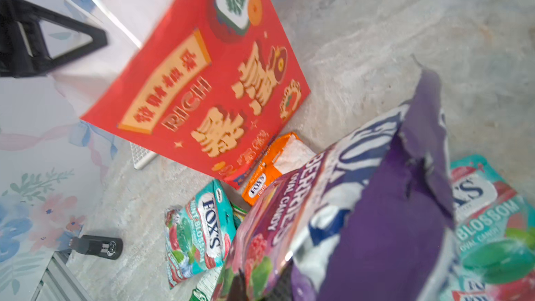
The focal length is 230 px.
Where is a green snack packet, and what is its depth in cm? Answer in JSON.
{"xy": [199, 224], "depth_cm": 38.4}
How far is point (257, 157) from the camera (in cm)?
36.0
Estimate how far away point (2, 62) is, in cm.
21.0
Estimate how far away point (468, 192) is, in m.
0.244
